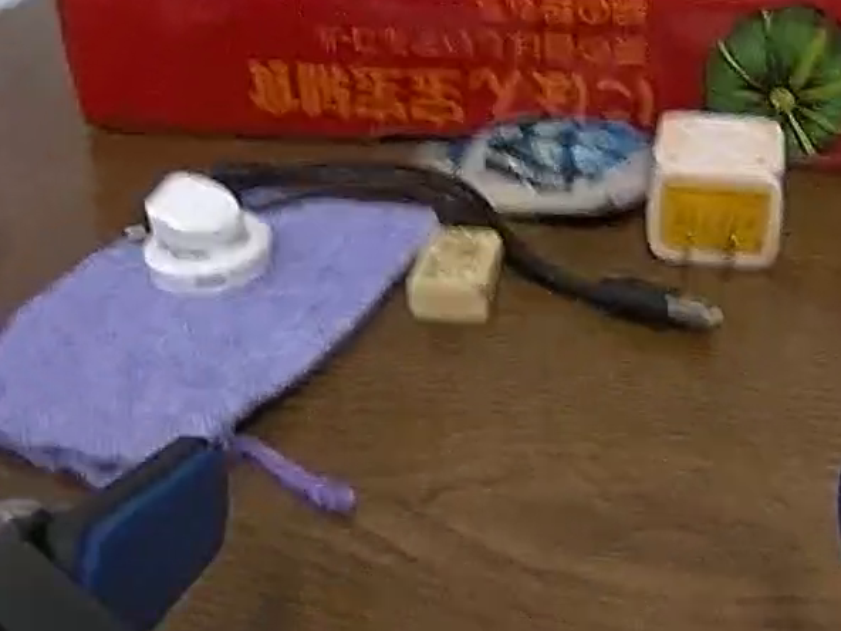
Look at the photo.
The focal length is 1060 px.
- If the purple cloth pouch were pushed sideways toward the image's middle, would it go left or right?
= right
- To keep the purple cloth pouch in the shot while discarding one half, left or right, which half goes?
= right
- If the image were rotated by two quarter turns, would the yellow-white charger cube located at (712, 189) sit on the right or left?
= left
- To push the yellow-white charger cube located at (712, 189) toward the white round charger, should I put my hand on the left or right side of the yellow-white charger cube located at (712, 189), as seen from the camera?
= right
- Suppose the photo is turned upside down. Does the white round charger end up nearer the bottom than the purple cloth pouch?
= yes
